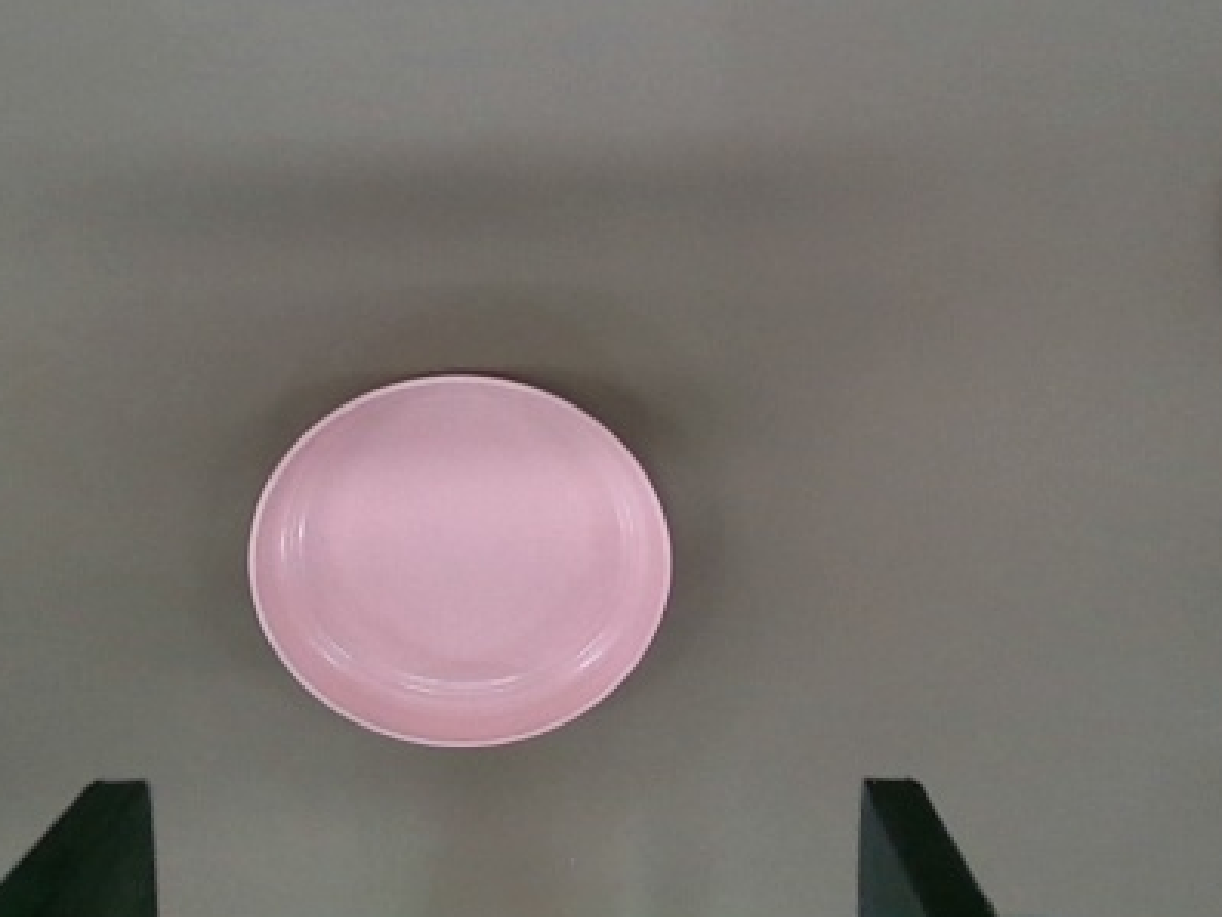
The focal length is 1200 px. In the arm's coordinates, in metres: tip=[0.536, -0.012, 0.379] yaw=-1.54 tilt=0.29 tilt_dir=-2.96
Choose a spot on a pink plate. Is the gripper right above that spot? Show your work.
Pink plate: pixel (461, 560)
Spot straight below the gripper: (518, 169)
Error right in the picture ≈ -0.036 m
Error up in the picture ≈ -0.191 m
Picture right, in the arm's axes = (cos(yaw), sin(yaw)) = (cos(-1.54), sin(-1.54)) = (0.031, -1.000)
Picture up, in the arm's axes = (-sin(yaw), cos(yaw)) = (1.000, 0.031)
Move = error right * picture right + error up * picture up = -0.036 * (0.031, -1.000) + (-0.191) * (1.000, 0.031) = (-0.192, 0.030) m
Target = tip + move = (0.536, -0.012) + (-0.192, 0.030) = (0.344, 0.018) m
Length of the move = sqrt((-0.192)^2 + 0.030^2) = 0.194 m
Lined up (within 0.02 m)? 0.194 >= 0.02, so no
